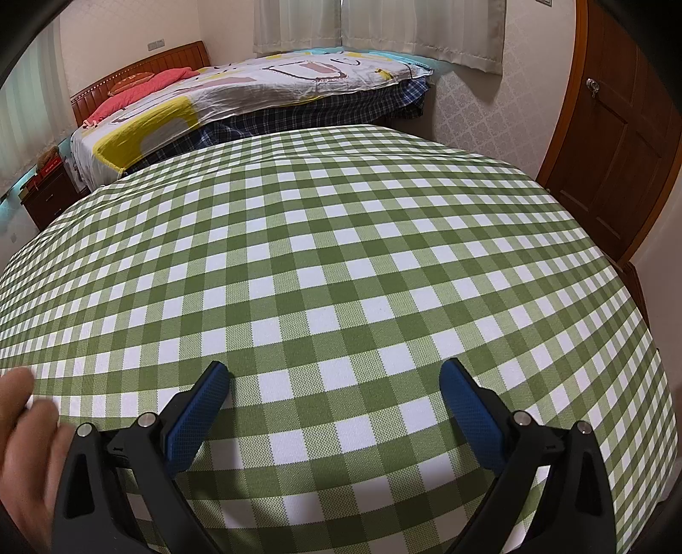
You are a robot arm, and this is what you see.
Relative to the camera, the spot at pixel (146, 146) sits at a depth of 0.333 m.
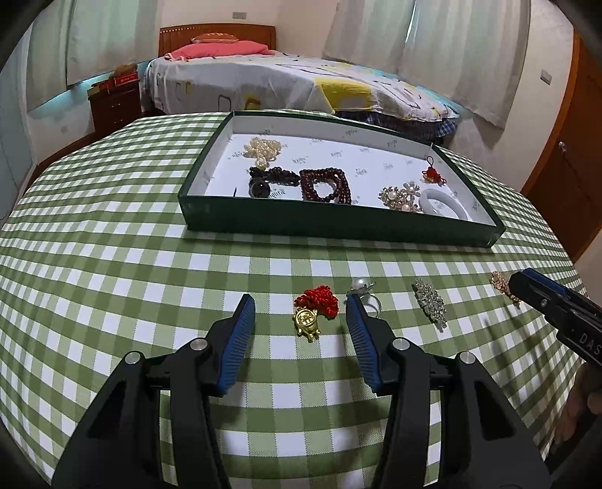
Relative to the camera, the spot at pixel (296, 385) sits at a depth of 0.107 m.
